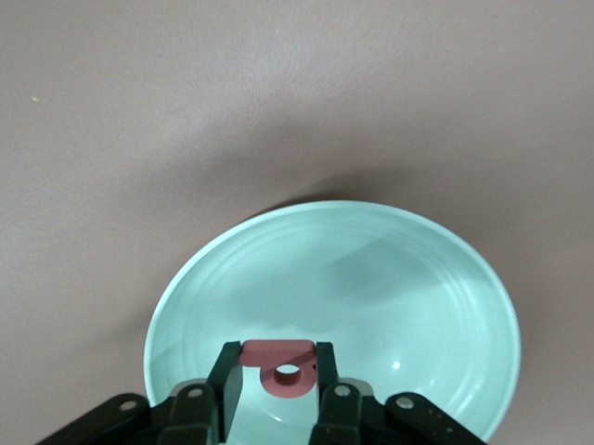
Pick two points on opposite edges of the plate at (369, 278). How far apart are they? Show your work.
Physical size ≈ 18.0 cm
Opposite edges: (163, 293), (518, 331)
Size in pixels = √((518 - 163)² + (331 - 293)²) = 357 px
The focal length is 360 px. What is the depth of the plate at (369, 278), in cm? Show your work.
Depth = focal length · physical size / size in pixels = 360 · 18.0 / 357 = 18.2 cm
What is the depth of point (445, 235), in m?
0.166
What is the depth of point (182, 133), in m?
0.177
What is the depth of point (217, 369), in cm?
13.4
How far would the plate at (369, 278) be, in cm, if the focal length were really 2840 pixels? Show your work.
Depth = focal length · physical size / size in pixels = 2840 · 18.0 / 357 = 143.2 cm
